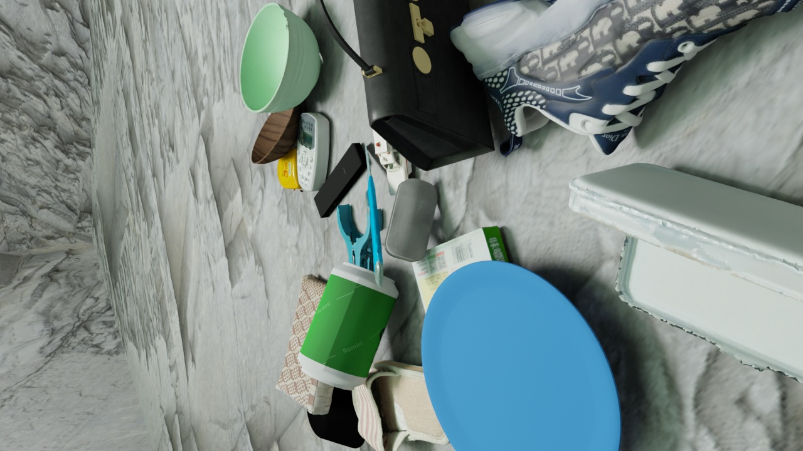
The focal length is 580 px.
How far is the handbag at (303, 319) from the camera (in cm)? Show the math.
Edge pixels: (326, 281), (296, 402)
Actual span across the line of sight ≈ 18.5 cm
Span in the image = √((326 − 296)² + (402 − 281)²) = 125 px
Distance = focal length × actual span / span in the image = 580 × 18.5 / 125 = 85.8 cm
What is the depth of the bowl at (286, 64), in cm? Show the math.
Edge pixels: (272, 2), (272, 112)
Actual span across the line of sight ≈ 15.5 cm
Span in the image = 112 − 2 = 110 px
Distance = focal length × actual span / span in the image = 580 × 15.5 / 110 = 81.7 cm
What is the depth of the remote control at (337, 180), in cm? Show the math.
Edge pixels: (364, 148), (318, 211)
Actual span across the line of sight ≈ 10.8 cm
Span in the image = √((364 − 318)² + (211 − 148)²) = 78 px
Distance = focal length × actual span / span in the image = 580 × 10.8 / 78 = 80.3 cm
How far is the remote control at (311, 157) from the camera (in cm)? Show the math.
Edge pixels: (314, 112), (311, 191)
Actual span across the line of sight ≈ 11.5 cm
Span in the image = √((314 − 311)² + (191 − 112)²) = 79 px
Distance = focal length × actual span / span in the image = 580 × 11.5 / 79 = 84.4 cm
